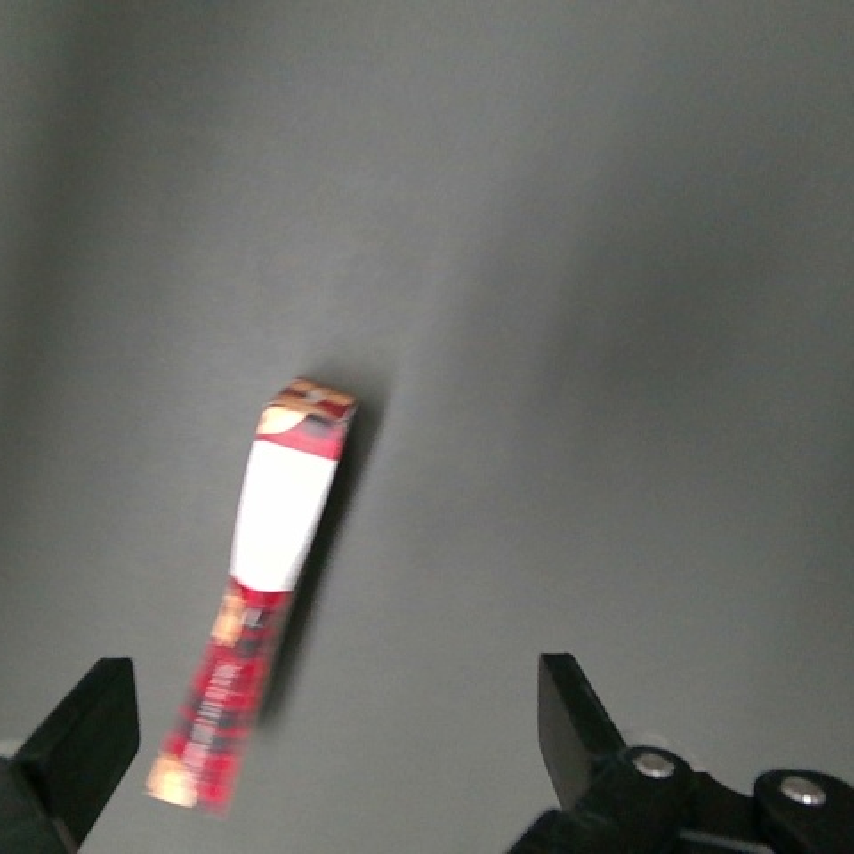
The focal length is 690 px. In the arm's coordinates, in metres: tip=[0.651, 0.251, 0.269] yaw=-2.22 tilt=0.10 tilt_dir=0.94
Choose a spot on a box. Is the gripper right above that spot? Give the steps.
Box: at (260, 586)
Going straight down, the gripper lands at: (402, 450)
Error right in the image: about -0.070 m
Error up in the image: about -0.060 m
Image right, in the arm's axes = (cos(yaw), sin(yaw)) = (cos(-2.22), sin(-2.22)) = (-0.605, -0.797)
Image up, in the arm's axes = (-sin(yaw), cos(yaw)) = (0.797, -0.605)
Move = error right * image right + error up * image up = -0.070 * (-0.605, -0.797) + (-0.060) * (0.797, -0.605) = (-0.005, 0.092) m
Target = tip + move = (0.651, 0.251) + (-0.005, 0.092) = (0.646, 0.343) m
Distance to move = sqrt((-0.005)^2 + 0.092^2) = 0.092 m
Lined up (within 0.02 m)? 0.092 >= 0.02, so no
